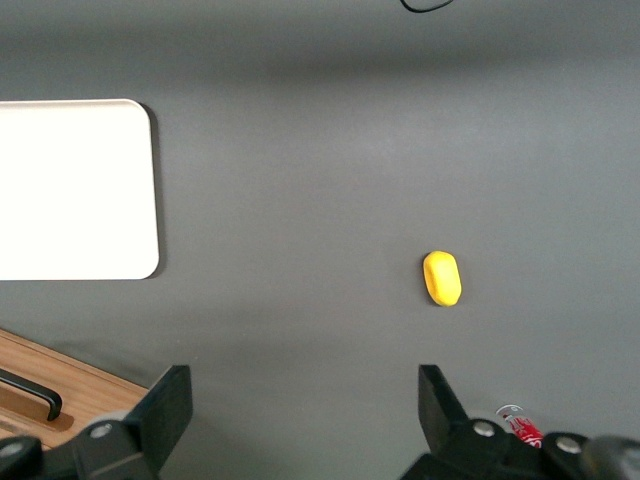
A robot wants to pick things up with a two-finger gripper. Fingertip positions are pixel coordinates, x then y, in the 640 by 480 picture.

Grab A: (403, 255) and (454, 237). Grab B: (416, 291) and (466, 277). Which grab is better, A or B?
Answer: B

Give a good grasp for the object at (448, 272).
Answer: [[418, 282], [460, 271]]

